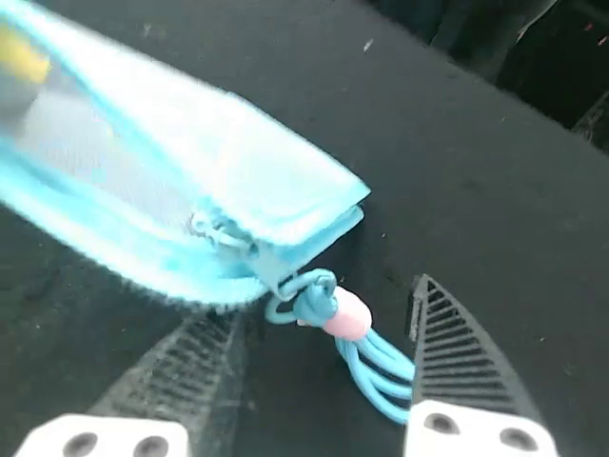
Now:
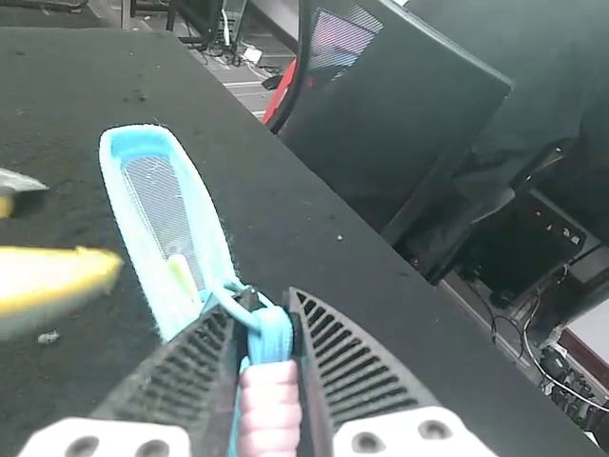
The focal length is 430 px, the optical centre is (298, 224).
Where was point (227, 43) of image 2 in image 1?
out of view
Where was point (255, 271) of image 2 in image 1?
[284, 101]
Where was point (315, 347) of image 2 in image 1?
on the gripper
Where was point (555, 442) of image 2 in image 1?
out of view
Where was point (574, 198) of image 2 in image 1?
out of view
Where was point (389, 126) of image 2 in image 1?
out of view
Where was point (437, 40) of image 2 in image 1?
out of view
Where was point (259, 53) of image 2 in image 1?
out of view
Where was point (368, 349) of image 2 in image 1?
on the gripper
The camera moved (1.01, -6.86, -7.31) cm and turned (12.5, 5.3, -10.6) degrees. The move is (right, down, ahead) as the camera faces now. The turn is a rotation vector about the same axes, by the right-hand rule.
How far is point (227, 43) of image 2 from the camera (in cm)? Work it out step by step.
Same point in image 1: out of view, so can't triangulate
Depth ≈ 230.9 cm
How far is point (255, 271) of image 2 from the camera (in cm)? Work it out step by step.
Same point in image 1: (284, 101)
Lens distortion: small
With the camera's turn undone = (284, 101) rotated by (-12.5, -5.3, 10.6) degrees = (259, 193)
Parallax in y = 193 − 271 = -78 px
Pixels from centre = 193 − 224 = -31 px
Depth = (focal length × move down − pixels from centre × move ahead) / parallax = (430 × (-6.86) − (-31) × (-7.31)) / (-78) = (-2949.8 − 226.61) / (-78) = -3176.41 / (-78) = 40.7 cm
